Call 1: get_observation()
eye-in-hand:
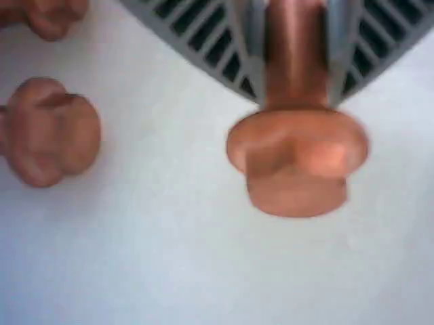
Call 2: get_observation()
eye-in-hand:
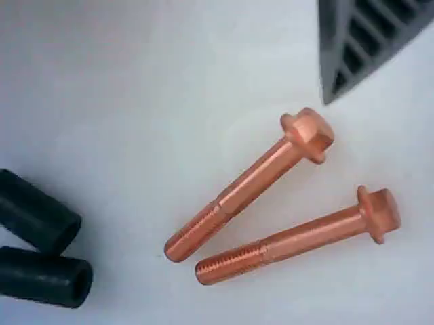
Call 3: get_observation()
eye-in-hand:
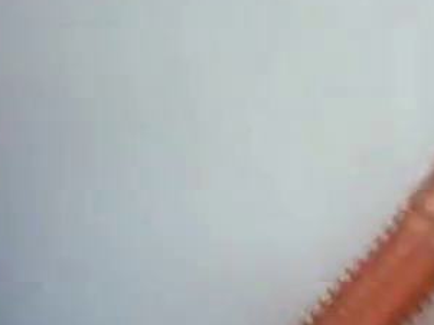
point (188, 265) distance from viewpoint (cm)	18.4
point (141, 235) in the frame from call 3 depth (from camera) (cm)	18.1
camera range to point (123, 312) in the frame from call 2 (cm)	20.3
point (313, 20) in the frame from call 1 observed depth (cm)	7.8
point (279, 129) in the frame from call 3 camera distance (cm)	16.8
